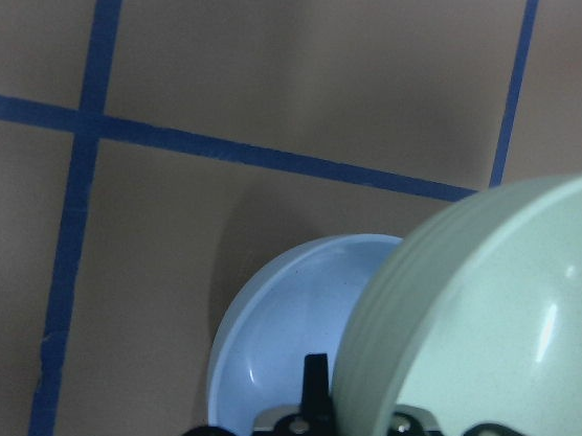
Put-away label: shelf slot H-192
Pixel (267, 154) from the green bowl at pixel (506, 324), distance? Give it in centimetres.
About 13.3 cm apart.
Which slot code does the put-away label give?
H-192
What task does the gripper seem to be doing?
Handling or stacking bowls
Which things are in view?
A pale green bowl, a pale blue bowl, part of a dark gripper and a brownish surface with blue lines.
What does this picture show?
A close view from a gripper camera shows a pale green bowl-like dish in front of a pale blue one, on a brownish surface crossed by dark blue lines.
